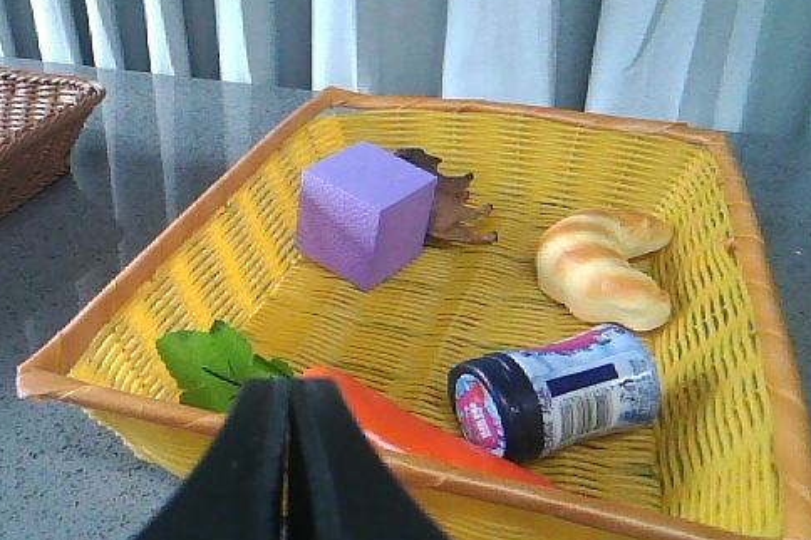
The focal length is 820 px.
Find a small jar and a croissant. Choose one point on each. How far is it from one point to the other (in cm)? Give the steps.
Small jar: pixel (525, 403), depth ≈ 34.9 cm
Croissant: pixel (585, 252), depth ≈ 46.3 cm
Offset across the image ≈ 9.1 cm
Depth offset = 46.3 - 34.9 = 11.4 cm
Distance = sqrt(offset across the image^2 + depth offset^2) = sqrt(9.1^2 + 11.4^2) = 14.6 cm
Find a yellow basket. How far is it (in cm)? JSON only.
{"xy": [697, 495], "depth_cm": 32.8}
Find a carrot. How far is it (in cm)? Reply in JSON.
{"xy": [391, 428], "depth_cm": 33.6}
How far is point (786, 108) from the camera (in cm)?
70.9
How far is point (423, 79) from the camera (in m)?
0.811
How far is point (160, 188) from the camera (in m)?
0.648
